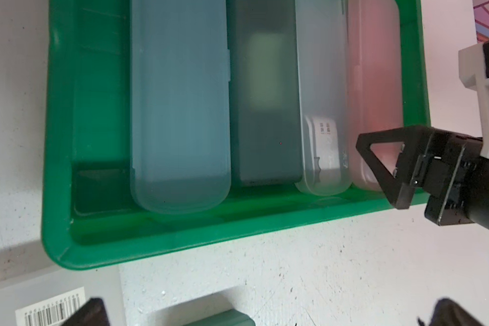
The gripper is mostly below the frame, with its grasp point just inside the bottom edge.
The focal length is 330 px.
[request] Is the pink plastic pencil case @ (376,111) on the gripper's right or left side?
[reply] right
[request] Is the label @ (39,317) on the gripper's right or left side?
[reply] left
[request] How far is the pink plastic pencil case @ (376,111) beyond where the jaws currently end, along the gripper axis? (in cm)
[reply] 26
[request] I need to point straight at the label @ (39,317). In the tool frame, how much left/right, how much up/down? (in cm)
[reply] left by 12 and down by 8
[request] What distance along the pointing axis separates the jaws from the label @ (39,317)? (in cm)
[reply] 5
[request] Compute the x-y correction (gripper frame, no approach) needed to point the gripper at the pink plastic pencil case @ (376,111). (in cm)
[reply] right by 12 and down by 6
